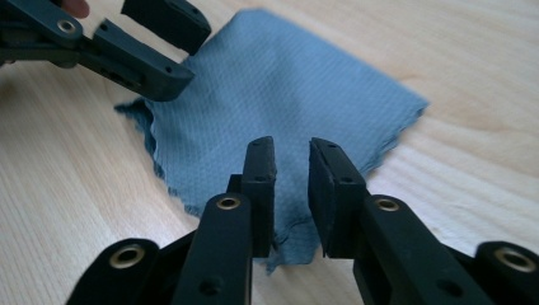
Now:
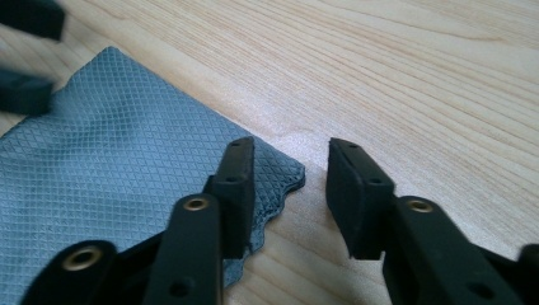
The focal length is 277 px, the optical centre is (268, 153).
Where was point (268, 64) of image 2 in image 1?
[384, 31]
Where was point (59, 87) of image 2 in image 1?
[214, 36]
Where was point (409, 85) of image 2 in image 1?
[505, 53]
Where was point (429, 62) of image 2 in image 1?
[522, 37]
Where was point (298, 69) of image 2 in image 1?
[408, 36]
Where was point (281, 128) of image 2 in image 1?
[398, 75]
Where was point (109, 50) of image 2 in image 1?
[261, 10]
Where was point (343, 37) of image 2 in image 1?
[446, 16]
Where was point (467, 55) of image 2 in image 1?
out of view
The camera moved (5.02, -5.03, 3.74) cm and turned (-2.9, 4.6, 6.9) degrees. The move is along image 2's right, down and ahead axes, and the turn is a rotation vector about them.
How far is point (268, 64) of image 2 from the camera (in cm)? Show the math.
Same point in image 1: (384, 31)
Lens distortion: small
Without the rotation = (384, 31) rotated by (2.9, -4.6, -6.9) degrees = (345, 6)
Shift in x = 345 − 268 = 77 px
Pixels from centre = 345 − 268 = 77 px
Depth = (focal length × move right − pixels from centre × move ahead) / shift = (277 × 5.02 − 77 × 3.74) / 77 = (1390.54 − 287.98) / 77 = 1102.56 / 77 = 14.3 cm
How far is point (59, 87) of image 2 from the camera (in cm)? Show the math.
Same point in image 1: (214, 36)
Lens distortion: small
Without the rotation = (214, 36) rotated by (2.9, -4.6, -6.9) degrees = (174, 25)
Shift in x = 174 − 59 = 115 px
Pixels from centre = 174 − 268 = -94 px
Depth = (focal length × move right − pixels from centre × move ahead) / shift = (277 × 5.02 − (-94) × 3.74) / 115 = (1390.54 − (-351.56)) / 115 = 1742.1 / 115 = 15.1 cm
